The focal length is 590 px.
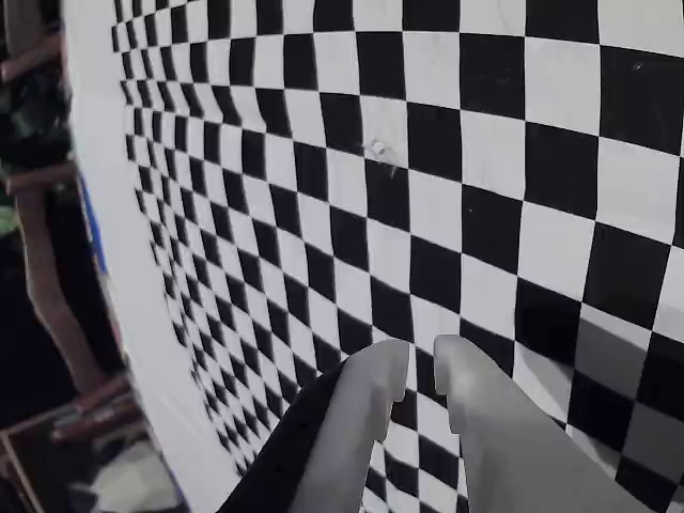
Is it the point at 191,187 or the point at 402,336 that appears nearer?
the point at 402,336

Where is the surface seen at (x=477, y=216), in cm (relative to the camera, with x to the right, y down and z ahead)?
(2.4, -0.9, 15.4)

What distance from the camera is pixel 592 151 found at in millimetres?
121

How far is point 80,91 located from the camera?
45.2 cm

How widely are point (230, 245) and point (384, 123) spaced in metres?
0.14

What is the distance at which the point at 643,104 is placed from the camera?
0.352ft

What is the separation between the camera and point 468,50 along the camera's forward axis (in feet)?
0.45

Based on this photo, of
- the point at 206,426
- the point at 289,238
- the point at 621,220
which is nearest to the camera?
the point at 621,220

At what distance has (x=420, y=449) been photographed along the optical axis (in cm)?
21.2

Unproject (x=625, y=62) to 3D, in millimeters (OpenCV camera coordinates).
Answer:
(50, -40, 107)

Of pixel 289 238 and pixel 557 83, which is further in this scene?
pixel 289 238

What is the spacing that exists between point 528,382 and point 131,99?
310 millimetres

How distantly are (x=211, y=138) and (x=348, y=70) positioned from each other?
113 millimetres

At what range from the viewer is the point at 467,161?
15.0 centimetres

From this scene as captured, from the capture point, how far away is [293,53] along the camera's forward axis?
0.625 feet

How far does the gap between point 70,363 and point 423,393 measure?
706mm

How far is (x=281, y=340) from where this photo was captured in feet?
0.89

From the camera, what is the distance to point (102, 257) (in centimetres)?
55.4

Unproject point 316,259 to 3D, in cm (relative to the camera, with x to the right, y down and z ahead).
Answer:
(-2.6, 0.3, 22.1)

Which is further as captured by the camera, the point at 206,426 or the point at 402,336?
the point at 206,426

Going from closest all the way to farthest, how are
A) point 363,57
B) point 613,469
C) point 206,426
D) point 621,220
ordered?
point 621,220, point 613,469, point 363,57, point 206,426

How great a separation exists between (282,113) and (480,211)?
92 mm

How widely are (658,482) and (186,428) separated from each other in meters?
0.47
